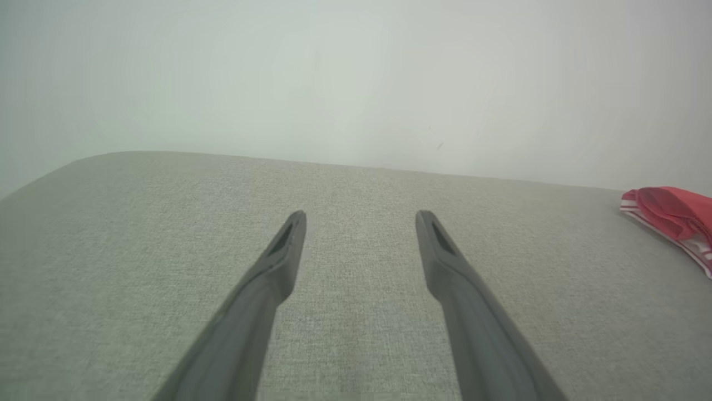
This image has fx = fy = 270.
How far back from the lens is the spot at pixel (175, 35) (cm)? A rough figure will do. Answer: 43
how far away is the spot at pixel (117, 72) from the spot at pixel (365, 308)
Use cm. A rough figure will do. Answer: 58
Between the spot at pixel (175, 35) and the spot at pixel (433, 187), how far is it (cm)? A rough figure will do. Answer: 49
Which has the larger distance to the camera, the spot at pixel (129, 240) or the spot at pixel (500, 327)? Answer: spot at pixel (129, 240)
